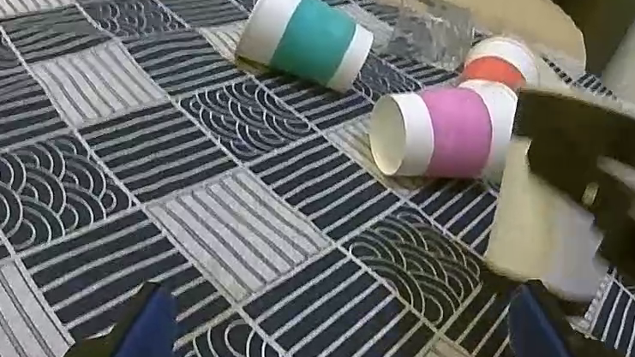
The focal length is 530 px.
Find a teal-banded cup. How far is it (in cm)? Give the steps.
Position in the image: (306, 34)
Opposite edges: (251, 13), (363, 65)
Size in the image = sqrt((363 - 251)^2 + (65 - 13)^2) = 123 px
Physical size ≈ 9.2 cm
Depth = focal length * physical size / size in the image = 530 * 9.2 / 123 = 39.6 cm
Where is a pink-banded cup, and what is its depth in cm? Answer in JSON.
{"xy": [445, 131], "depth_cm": 33.7}
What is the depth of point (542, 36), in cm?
101.0
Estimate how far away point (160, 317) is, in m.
0.107
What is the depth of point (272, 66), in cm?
40.2
